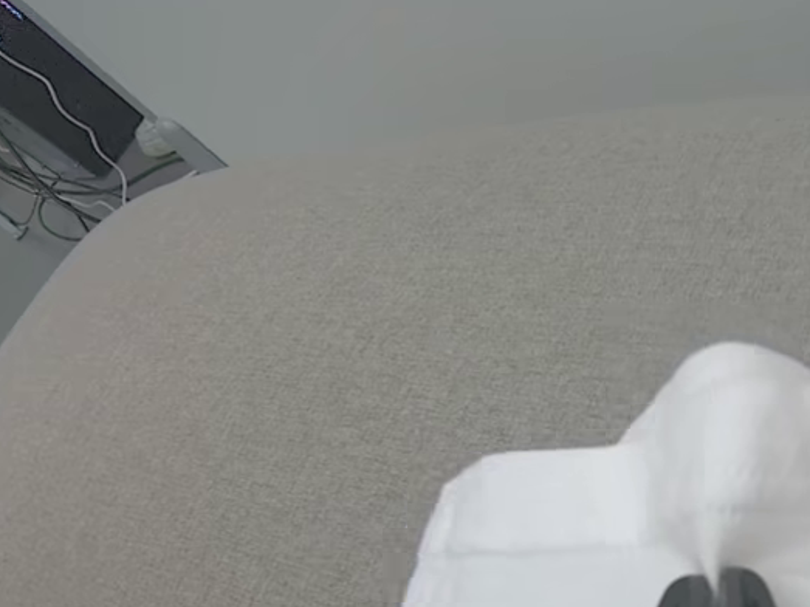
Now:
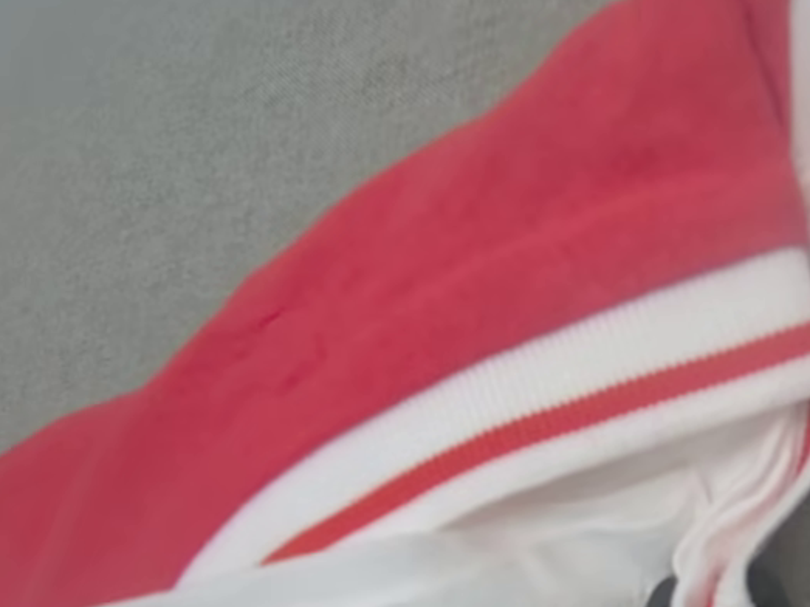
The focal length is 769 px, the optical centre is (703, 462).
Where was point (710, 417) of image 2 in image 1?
out of view
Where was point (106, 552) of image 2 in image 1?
out of view
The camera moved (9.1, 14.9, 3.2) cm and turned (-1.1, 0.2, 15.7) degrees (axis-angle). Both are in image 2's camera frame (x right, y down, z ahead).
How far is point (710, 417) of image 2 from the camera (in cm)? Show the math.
In image 1: out of view, so can't triangulate
Depth by eye ≈ 8.5 cm
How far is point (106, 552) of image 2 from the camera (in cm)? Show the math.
In image 1: out of view, so can't triangulate
Depth by eye ≈ 12.4 cm
